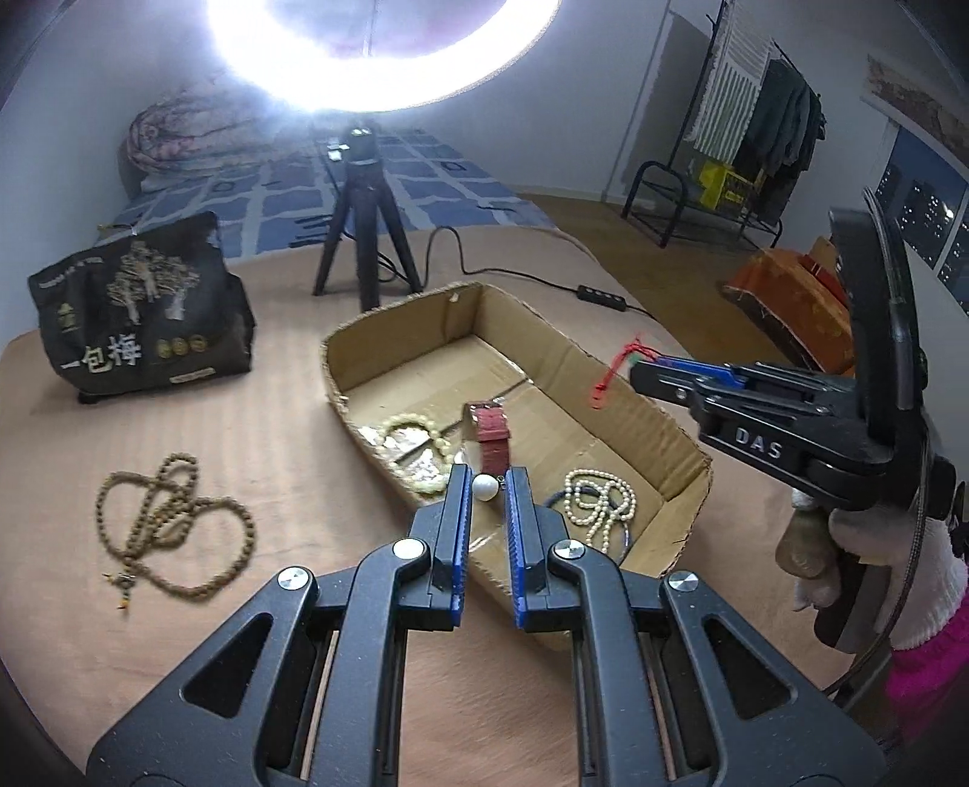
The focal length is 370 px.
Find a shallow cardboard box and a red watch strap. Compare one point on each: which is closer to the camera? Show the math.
Shallow cardboard box: at (612, 388), depth ≈ 28.3 cm
Red watch strap: at (494, 439), depth ≈ 22.3 cm
Comparison: 22.3 < 28.3
Answer: red watch strap
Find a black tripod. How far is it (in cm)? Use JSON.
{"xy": [364, 243], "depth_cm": 28.6}
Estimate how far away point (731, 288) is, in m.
1.40
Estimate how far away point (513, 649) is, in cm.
18.5
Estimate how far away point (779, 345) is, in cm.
125.1
